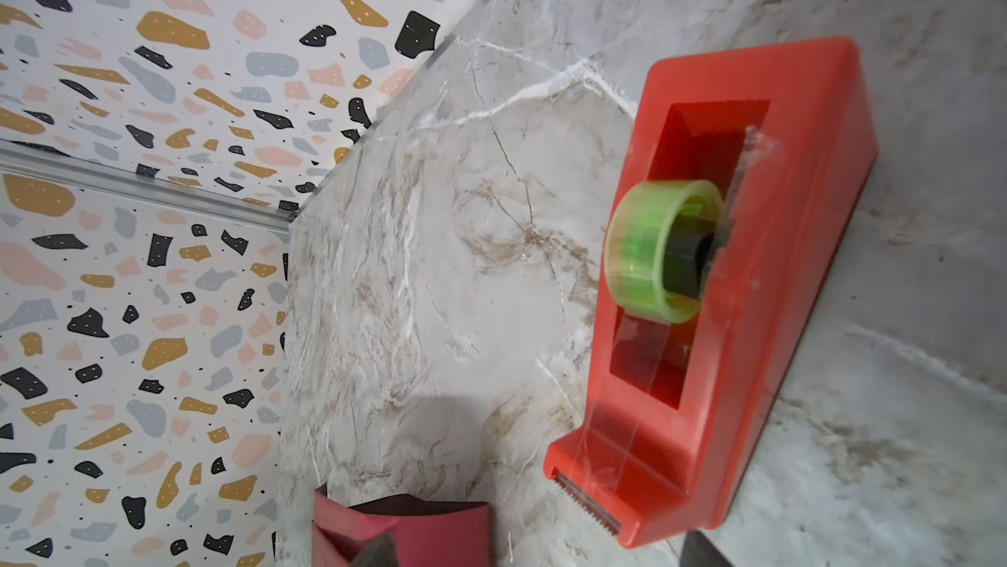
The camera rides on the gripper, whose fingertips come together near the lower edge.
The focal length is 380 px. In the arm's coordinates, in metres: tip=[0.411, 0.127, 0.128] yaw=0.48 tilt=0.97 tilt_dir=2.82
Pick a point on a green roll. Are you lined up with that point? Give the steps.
Green roll: pixel (657, 249)
Where the gripper would land if lowered straight down: (624, 518)
Gap right in the picture ≈ 0.023 m
Gap up in the picture ≈ 0.074 m
Picture right, in the arm's axes = (cos(yaw), sin(yaw)) = (cos(0.48), sin(0.48)) = (0.887, 0.462)
Picture up, in the arm's axes = (-sin(yaw), cos(yaw)) = (-0.462, 0.887)
Move = gap right × picture right + gap up × picture up = 0.023 × (0.887, 0.462) + 0.074 × (-0.462, 0.887) = (-0.014, 0.076) m
New position = tip + move = (0.411, 0.127) + (-0.014, 0.076) = (0.397, 0.203) m
Distance to move = √((-0.014)² + 0.076²) = 0.077 m
Lined up (within 0.02 m)? 0.077 ≥ 0.02, so no
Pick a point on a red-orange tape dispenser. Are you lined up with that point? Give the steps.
Red-orange tape dispenser: pixel (787, 260)
Where the gripper would land if lowered straight down: (624, 518)
Gap right in the picture ≈ 0.048 m
Gap up in the picture ≈ 0.072 m
Picture right, in the arm's axes = (cos(yaw), sin(yaw)) = (cos(0.48), sin(0.48)) = (0.887, 0.462)
Picture up, in the arm's axes = (-sin(yaw), cos(yaw)) = (-0.462, 0.887)
Move = gap right × picture right + gap up × picture up = 0.048 × (0.887, 0.462) + 0.072 × (-0.462, 0.887) = (0.009, 0.086) m
New position = tip + move = (0.411, 0.127) + (0.009, 0.086) = (0.420, 0.213) m
Distance to move = √(0.009² + 0.086²) = 0.086 m
Lined up (within 0.02 m)? 0.086 ≥ 0.02, so no
